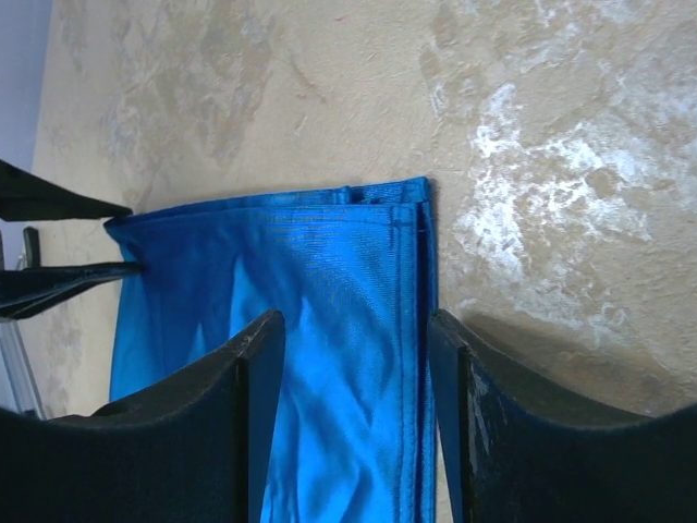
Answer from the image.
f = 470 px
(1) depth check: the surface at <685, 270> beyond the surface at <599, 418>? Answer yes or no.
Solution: Yes
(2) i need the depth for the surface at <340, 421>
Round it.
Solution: ~19 cm
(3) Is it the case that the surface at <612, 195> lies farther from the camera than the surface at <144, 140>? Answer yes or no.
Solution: No
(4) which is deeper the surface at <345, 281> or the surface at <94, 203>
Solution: The surface at <94, 203>
